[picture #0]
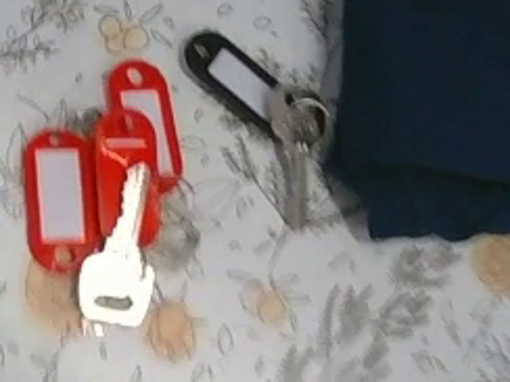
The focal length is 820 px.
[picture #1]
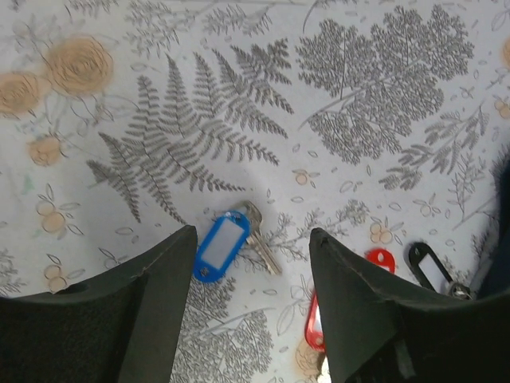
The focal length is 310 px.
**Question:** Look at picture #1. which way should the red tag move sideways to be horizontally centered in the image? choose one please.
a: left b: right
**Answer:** a

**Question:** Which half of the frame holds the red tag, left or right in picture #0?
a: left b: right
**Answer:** a

